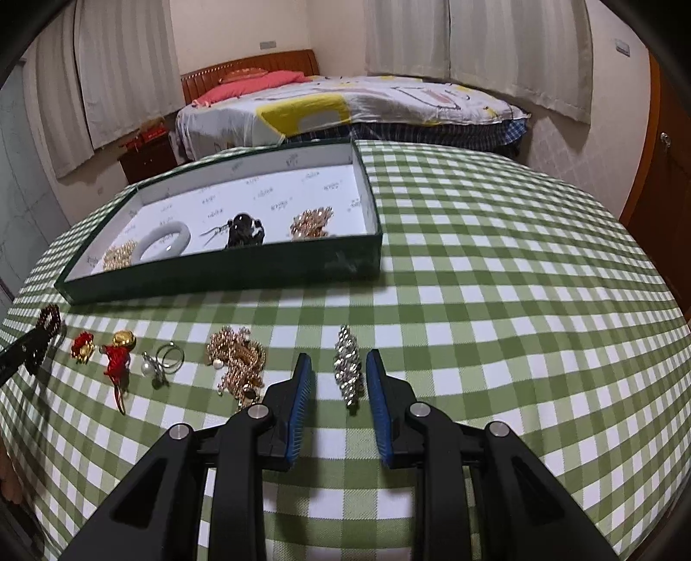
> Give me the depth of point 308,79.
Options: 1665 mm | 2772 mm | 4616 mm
1665 mm
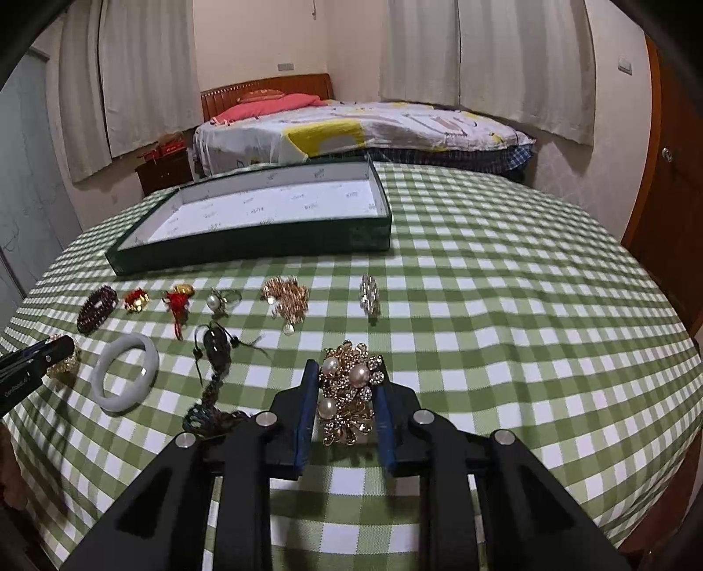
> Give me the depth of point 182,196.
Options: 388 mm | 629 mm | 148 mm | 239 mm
388 mm
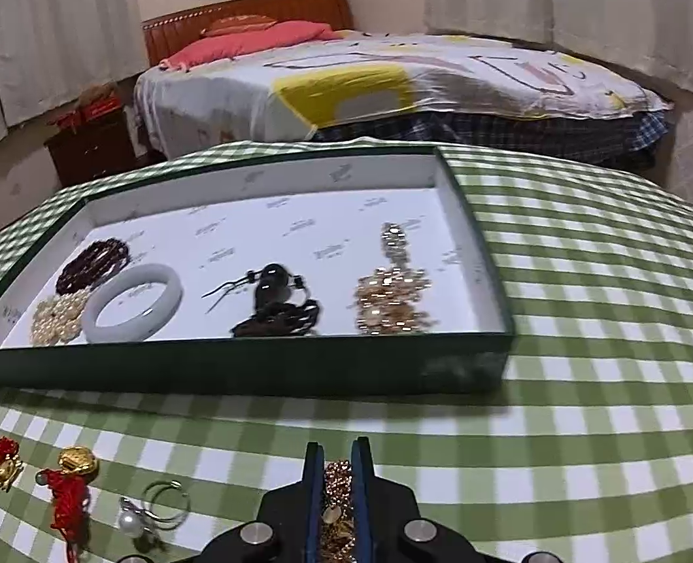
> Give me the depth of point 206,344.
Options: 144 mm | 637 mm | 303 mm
144 mm
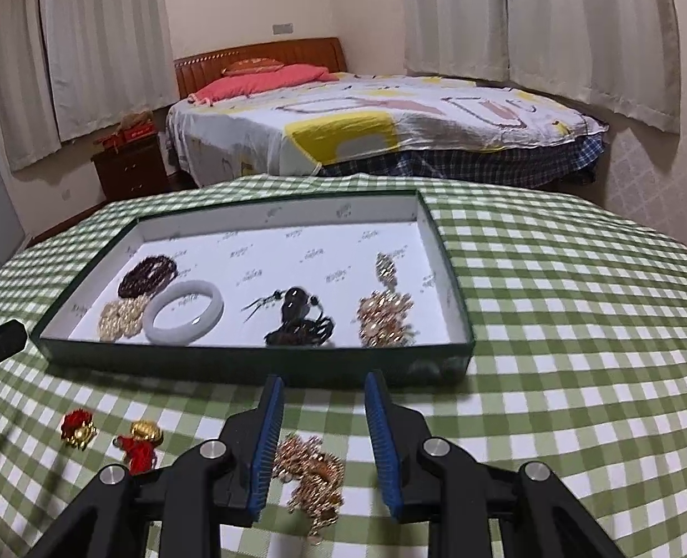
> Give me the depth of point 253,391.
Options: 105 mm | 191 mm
191 mm
